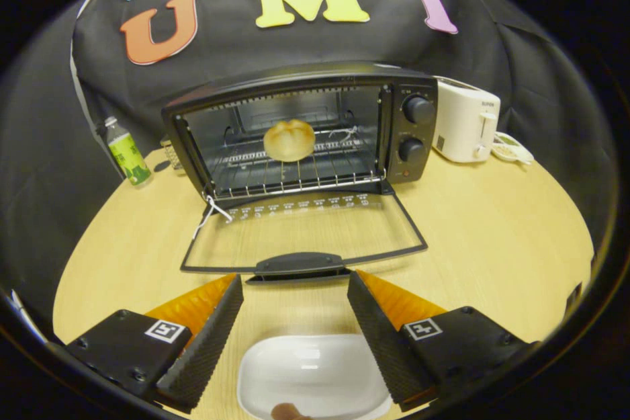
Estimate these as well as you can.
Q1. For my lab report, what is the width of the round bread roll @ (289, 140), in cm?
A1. 6.6 centimeters or so.

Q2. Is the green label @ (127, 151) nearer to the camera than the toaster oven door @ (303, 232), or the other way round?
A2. Closer: the toaster oven door

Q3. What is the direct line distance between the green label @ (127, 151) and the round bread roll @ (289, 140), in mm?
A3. About 375 millimeters.

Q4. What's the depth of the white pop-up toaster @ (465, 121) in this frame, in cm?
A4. It's 26.6 centimeters away.

